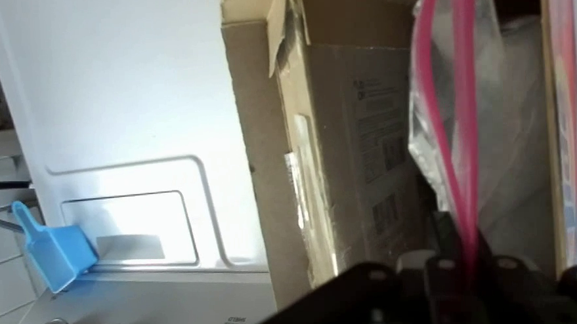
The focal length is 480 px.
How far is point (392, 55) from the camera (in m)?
0.307
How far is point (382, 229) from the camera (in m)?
0.288
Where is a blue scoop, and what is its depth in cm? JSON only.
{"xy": [59, 250], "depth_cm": 60.7}
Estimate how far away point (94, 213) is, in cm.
62.6
